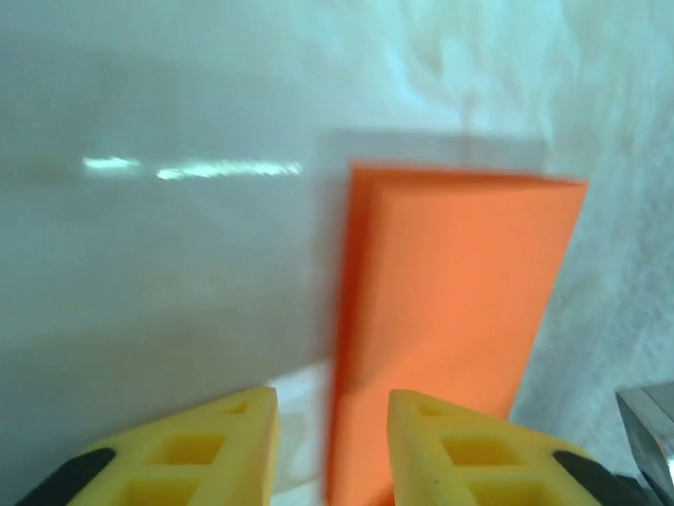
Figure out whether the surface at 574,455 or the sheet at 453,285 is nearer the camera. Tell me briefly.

That would be the surface at 574,455.

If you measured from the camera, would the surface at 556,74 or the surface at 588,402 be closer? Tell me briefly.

The closer one is the surface at 556,74.

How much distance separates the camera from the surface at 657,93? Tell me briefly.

Estimated at 0.205 m.

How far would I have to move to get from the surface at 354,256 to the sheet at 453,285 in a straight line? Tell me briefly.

Best guess: 0.029 m.

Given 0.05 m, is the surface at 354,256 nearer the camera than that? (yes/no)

No.

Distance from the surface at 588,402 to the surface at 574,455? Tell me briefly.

Somewhere around 0.250 m.

